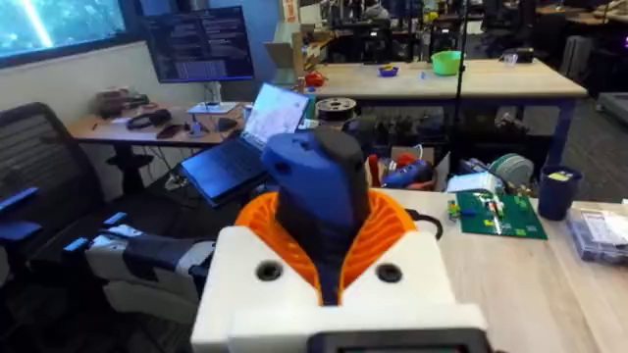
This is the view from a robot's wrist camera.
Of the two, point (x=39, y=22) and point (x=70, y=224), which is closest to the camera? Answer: Point (x=70, y=224)
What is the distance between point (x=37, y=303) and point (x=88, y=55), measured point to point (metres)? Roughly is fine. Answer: ~1.5 m
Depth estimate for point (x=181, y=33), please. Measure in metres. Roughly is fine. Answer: ~1.8 m
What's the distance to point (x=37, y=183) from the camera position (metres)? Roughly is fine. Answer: ~1.6 m
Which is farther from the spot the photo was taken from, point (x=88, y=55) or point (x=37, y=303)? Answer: Point (x=88, y=55)
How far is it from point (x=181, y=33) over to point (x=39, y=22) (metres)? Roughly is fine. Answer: ~0.9 m
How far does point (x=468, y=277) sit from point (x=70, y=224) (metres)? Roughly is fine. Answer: ~1.8 m
